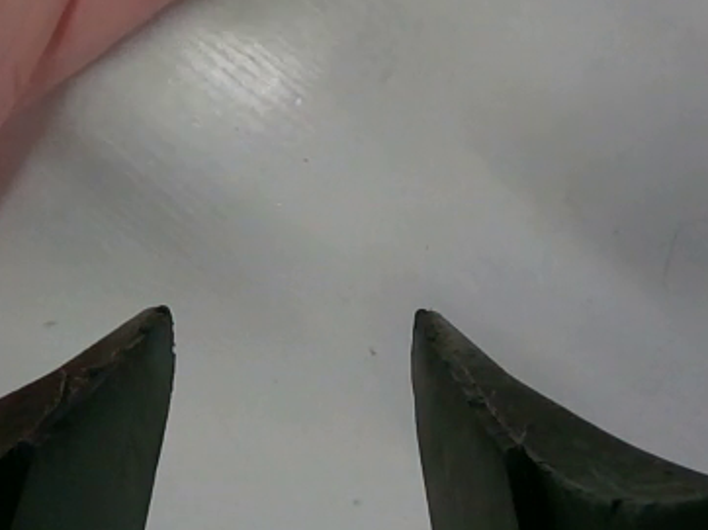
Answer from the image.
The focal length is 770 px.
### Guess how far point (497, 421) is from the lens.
9.1 centimetres

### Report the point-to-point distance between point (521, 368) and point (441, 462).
16.8 centimetres

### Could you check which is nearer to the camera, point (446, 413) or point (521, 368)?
point (446, 413)

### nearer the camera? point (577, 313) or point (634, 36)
point (634, 36)

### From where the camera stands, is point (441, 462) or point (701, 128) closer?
point (441, 462)

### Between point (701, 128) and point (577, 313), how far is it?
7.1 centimetres

